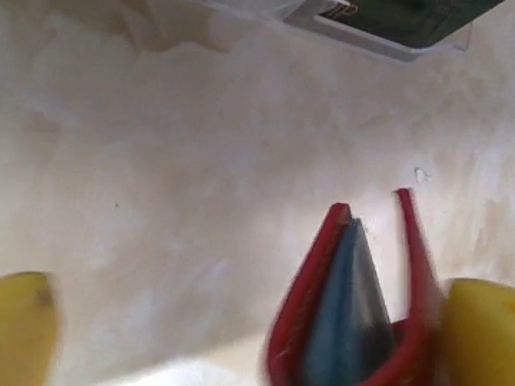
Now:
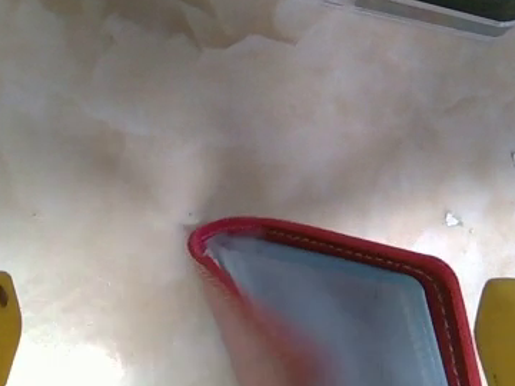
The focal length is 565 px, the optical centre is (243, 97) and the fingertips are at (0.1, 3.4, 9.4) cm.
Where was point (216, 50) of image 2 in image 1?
[153, 53]
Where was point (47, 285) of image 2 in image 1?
out of view
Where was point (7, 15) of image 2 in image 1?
out of view
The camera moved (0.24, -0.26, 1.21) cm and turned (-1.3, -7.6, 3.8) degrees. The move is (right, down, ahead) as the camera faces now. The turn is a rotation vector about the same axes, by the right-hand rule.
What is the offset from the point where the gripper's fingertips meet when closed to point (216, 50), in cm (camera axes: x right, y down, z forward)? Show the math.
In image 1: (153, 53)
Lens distortion: small
Without the rotation = (153, 53) rotated by (1.3, 7.6, -3.8) degrees = (225, 44)
Parallax in x = 225 - 216 = 9 px, too small to triangulate
Estimated depth: about 16.7 cm
Right of the camera = (x - centre x) * depth / focal length = (216 - 243) * 16.7 / 565 = -0.8 cm
Down from the camera = (y - centre y) * depth / focal length = (50 - 97) * 16.7 / 565 = -1.4 cm
From the fingertips = (right, down, depth) - fingertips = (-0.8, -1.4, 16.7) - (0.1, 3.4, 9.4) = (-0.9, -4.8, 7.3) cm
If I closed now, would that point be between the fingertips? no
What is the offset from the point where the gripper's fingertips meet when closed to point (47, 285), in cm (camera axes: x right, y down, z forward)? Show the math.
In image 1: out of view, so can't triangulate
Estimated depth: about 14.1 cm
Right of the camera = (x - centre x) * depth / focal length = (47 - 243) * 14.1 / 565 = -4.9 cm
Down from the camera = (y - centre y) * depth / focal length = (285 - 97) * 14.1 / 565 = 4.7 cm
From the fingertips = (right, down, depth) - fingertips = (-4.9, 4.7, 14.1) - (0.1, 3.4, 9.4) = (-5.0, 1.3, 4.7) cm
If I closed now, would that point be between the fingertips? no
